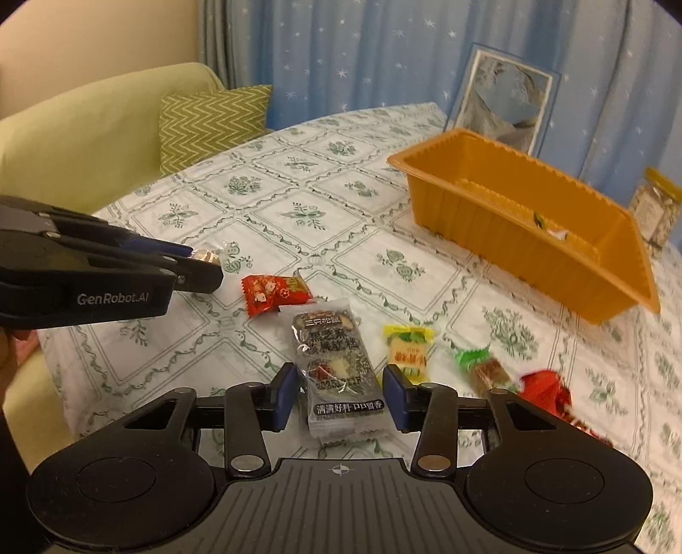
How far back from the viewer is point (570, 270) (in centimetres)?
20.6

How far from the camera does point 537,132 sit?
412 mm

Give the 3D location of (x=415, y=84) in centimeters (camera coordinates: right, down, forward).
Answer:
(21.1, -58.3, 72.8)

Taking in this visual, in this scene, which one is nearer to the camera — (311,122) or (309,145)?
(309,145)

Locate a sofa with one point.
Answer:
(72, 145)

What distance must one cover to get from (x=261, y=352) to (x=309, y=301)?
48 mm

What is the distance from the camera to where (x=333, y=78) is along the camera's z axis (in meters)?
0.848

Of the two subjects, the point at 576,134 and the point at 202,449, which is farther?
the point at 576,134

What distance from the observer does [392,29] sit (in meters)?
0.654

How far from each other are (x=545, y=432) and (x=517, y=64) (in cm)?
60.9

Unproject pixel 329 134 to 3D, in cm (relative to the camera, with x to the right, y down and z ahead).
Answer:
(-1.7, -25.7, 47.0)

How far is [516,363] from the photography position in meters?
0.192

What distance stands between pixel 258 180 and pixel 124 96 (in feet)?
3.068

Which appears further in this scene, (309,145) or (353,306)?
(309,145)

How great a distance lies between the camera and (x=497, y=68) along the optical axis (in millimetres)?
408

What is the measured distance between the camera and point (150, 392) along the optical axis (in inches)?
6.07

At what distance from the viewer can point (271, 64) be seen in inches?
37.53

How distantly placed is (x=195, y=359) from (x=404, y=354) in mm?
123
